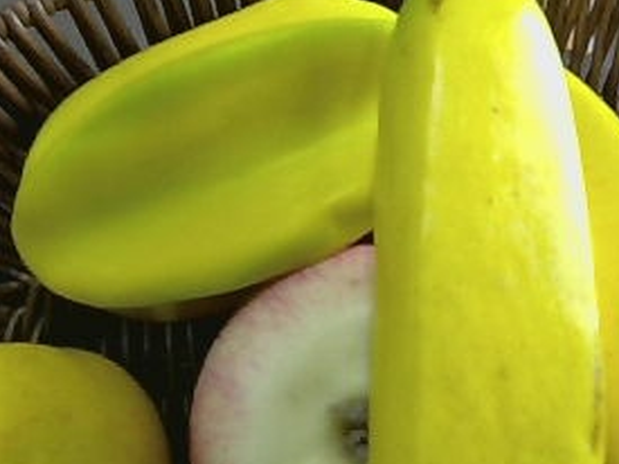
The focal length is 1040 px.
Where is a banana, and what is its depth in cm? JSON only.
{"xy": [485, 451], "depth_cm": 16.3}
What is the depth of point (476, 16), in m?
0.187
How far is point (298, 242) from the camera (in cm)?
21.0
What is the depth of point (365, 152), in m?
0.216
